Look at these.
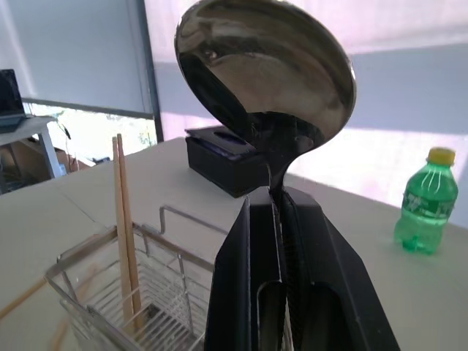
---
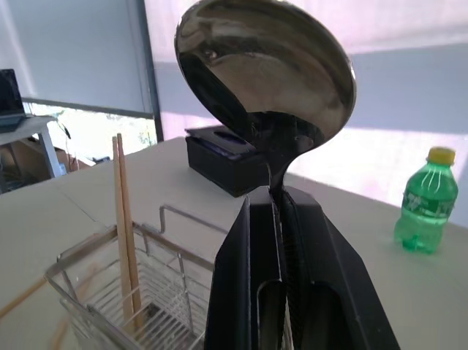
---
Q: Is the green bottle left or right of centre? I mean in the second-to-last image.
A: Right
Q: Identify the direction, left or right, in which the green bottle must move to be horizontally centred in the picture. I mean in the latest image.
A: Left
